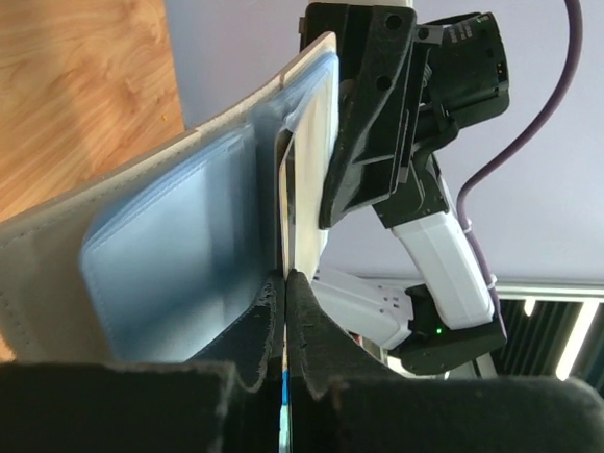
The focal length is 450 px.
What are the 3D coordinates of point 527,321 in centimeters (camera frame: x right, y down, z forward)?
(201.8, 85.0, 406.6)

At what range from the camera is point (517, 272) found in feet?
2.773

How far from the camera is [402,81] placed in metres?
0.240

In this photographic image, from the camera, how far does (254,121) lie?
0.124 meters

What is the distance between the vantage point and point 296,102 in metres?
0.139

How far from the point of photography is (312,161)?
166 mm

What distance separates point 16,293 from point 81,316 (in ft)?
0.041

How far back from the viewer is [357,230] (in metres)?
0.812

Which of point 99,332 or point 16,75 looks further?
point 16,75

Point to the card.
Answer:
[284,200]

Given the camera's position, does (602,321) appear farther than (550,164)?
Yes

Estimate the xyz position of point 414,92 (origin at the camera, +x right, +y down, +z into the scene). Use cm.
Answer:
(6.4, -7.7, 25.8)

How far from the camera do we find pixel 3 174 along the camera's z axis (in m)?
0.311

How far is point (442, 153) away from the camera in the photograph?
0.719 metres

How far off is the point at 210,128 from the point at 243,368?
64 mm

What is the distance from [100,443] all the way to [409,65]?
24.4cm

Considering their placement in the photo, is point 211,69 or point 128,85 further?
point 211,69

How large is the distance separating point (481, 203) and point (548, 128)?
0.153 m
